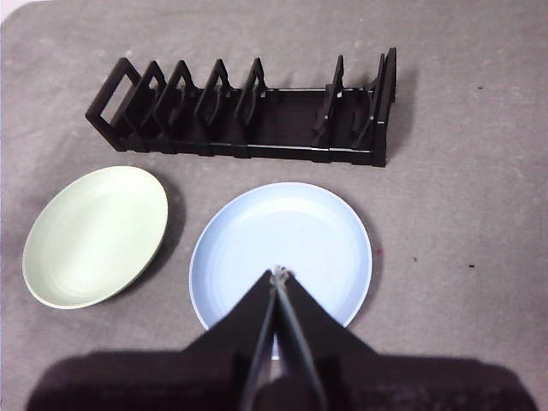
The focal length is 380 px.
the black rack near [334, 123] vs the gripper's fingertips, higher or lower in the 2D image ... Higher.
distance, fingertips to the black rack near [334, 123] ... 405mm.
